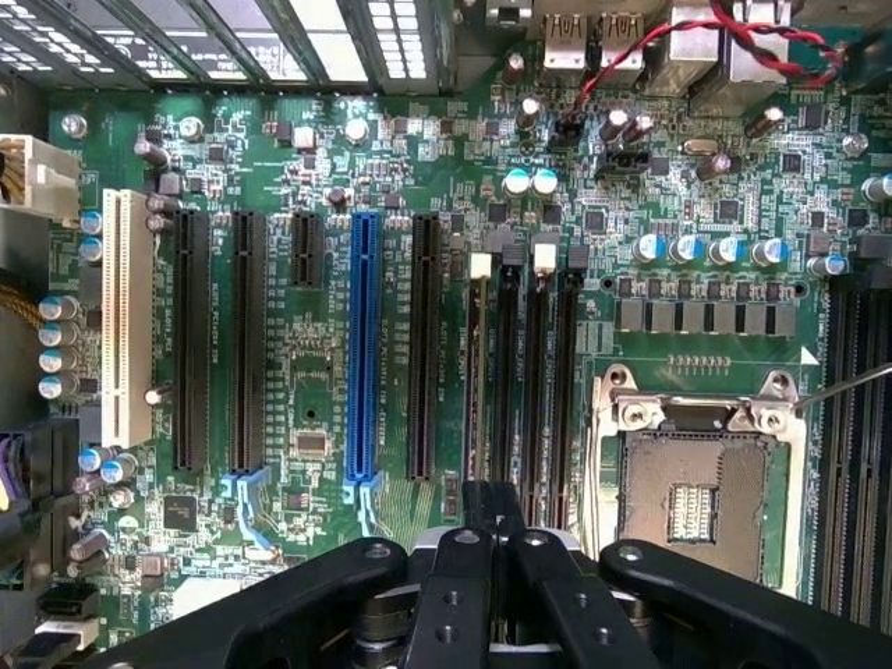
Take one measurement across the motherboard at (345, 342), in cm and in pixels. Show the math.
Real size ≈ 27.3 cm
Endpoints: (42, 363), (829, 311)
Size in pixels = √((829 - 42)² + (363 - 311)²) = 789 px
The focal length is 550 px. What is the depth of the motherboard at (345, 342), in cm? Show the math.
Depth = focal length × real size / size in pixels = 550 × 27.3 / 789 = 19.0 cm
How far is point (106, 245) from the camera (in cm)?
17.8
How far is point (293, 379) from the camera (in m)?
0.195
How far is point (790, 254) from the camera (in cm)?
18.8
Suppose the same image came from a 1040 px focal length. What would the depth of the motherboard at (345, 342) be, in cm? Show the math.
Depth = focal length × real size / size in pixels = 1040 × 27.3 / 789 = 36.0 cm
